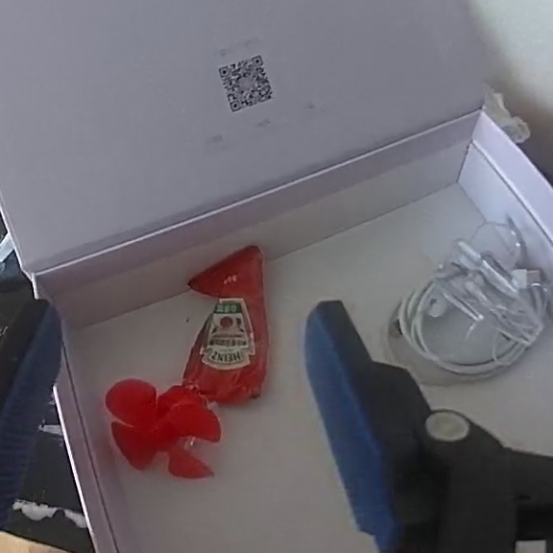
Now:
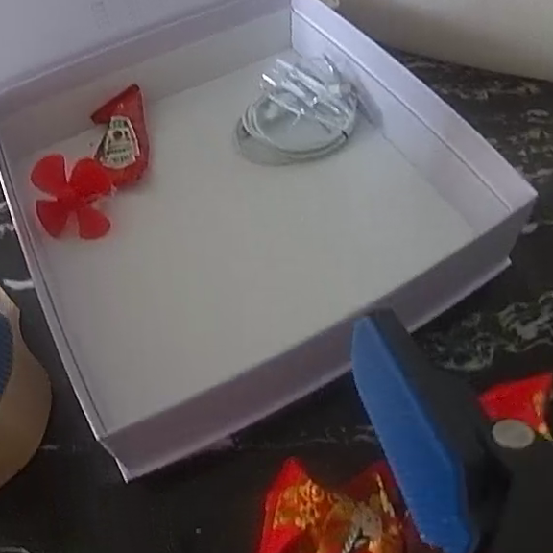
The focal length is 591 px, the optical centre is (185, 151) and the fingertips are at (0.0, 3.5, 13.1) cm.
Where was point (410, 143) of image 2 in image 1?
out of view
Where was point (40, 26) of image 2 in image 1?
[123, 171]
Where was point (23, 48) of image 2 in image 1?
[94, 206]
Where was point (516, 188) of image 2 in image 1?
out of view
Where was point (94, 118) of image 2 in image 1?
[193, 284]
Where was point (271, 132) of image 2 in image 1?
[433, 335]
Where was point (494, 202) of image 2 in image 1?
out of view
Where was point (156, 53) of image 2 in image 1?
[290, 207]
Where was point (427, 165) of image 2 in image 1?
out of view
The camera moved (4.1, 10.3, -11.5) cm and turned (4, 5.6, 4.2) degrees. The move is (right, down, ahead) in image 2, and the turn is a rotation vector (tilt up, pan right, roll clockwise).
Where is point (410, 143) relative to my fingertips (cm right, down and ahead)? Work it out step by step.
Match in image 1: out of view, so can't triangulate
Estimated depth ≈ 32.5 cm
Right of the camera ≈ 13.1 cm
Down from the camera ≈ -0.5 cm
Offset = (right, down, depth) - fingertips = (13.1, -0.5, 32.5) - (0.0, 3.5, 13.1) = (13.1, -4.0, 19.4) cm
Between the fingers? no
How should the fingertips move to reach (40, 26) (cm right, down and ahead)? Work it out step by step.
Match in image 1: (123, 171)
Lens distortion: small
With the camera's turn undone = (123, 171) rotated by (-4, -5.6, -4.2) degrees = (67, 220)
Parallax in y = 220 - 26 = 194 px
Pixels from centre = 220 - 151 = 69 px
Depth = (focal length · move down - pixels from centre · move ahead) / parallax = (591 · 10.3 - 69 · (-11.5)) / 194 = (6087.3 - (-793.5)) / 194 = 6880.8 / 194 = 35.5 cm
Right of the camera ≈ -9.0 cm
Down from the camera ≈ -7.8 cm
Offset = (right, down, depth) - fingertips = (-9.0, -7.8, 35.5) - (0.0, 3.5, 13.1) = (-9.0, -11.3, 22.4) cm
Between the fingers? no
